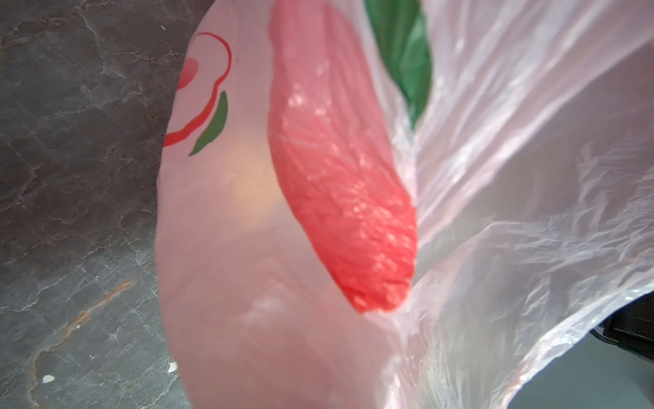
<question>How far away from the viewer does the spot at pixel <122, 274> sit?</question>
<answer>0.182 m</answer>
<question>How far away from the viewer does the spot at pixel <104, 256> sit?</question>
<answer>0.178 m</answer>
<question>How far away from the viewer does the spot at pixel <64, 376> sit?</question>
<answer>0.172 m</answer>
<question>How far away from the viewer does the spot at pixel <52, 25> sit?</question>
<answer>0.163 m</answer>
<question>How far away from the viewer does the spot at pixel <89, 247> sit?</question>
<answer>0.174 m</answer>
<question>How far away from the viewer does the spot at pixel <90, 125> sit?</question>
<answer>0.172 m</answer>
